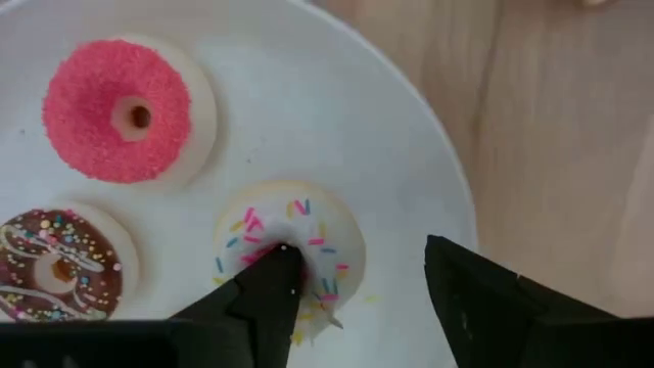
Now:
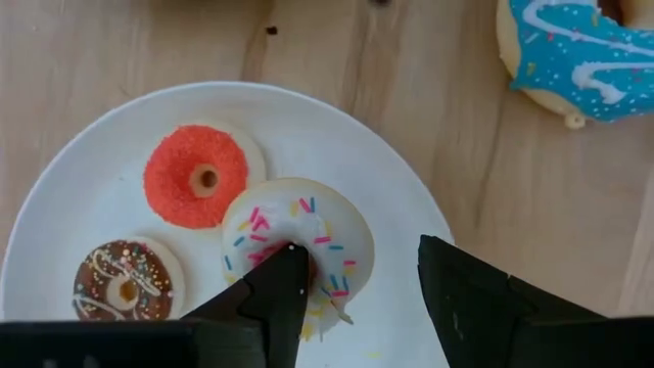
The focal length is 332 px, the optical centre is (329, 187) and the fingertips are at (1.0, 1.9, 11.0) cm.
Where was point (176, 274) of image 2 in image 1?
[120, 242]
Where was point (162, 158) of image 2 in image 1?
[66, 92]
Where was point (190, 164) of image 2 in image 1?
[108, 97]
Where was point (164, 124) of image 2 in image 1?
[54, 37]
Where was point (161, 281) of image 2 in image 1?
[102, 253]
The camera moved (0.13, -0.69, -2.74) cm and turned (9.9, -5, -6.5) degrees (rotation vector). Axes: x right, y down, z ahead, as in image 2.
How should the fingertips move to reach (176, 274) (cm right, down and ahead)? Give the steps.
Same point in image 1: (120, 242)
Lens distortion: small
Without the rotation = (120, 242) rotated by (-9.9, 5, 6.5) degrees = (144, 276)
Shift in x = 144 − 176 = -32 px
Pixels from centre = 144 − 329 = -185 px
Depth = (focal length × move right − pixels from centre × move ahead) / shift = (332 × 0.13 − (-185) × (-2.74)) / (-32) = (43.16 − 506.9) / (-32) = -463.74 / (-32) = 14.5 cm
Right of the camera = (x − centre x) × depth / focal length = (176 − 329) × 14.5 / 332 = -6.7 cm
Down from the camera = (y − centre y) × depth / focal length = (274 − 187) × 14.5 / 332 = 3.8 cm
Offset = (right, down, depth) − fingertips = (-6.7, 3.8, 14.5) − (1.0, 1.9, 11.0) = (-7.7, 1.9, 3.5) cm
Between the fingers? no
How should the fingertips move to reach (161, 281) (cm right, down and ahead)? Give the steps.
Same point in image 1: (102, 253)
Lens distortion: small
Without the rotation = (102, 253) rotated by (-9.9, 5, 6.5) degrees = (125, 285)
Shift in x = 125 − 161 = -36 px
Pixels from centre = 125 − 329 = -204 px
Depth = (focal length × move right − pixels from centre × move ahead) / shift = (332 × 0.13 − (-204) × (-2.74)) / (-36) = (43.16 − 558.96) / (-36) = -515.8 / (-36) = 14.3 cm
Right of the camera = (x − centre x) × depth / focal length = (161 − 329) × 14.3 / 332 = -7.2 cm
Down from the camera = (y − centre y) × depth / focal length = (281 − 187) × 14.3 / 332 = 4.0 cm
Offset = (right, down, depth) − fingertips = (-7.2, 4.0, 14.3) − (1.0, 1.9, 11.0) = (-8.2, 2.1, 3.3) cm
Between the fingers? no
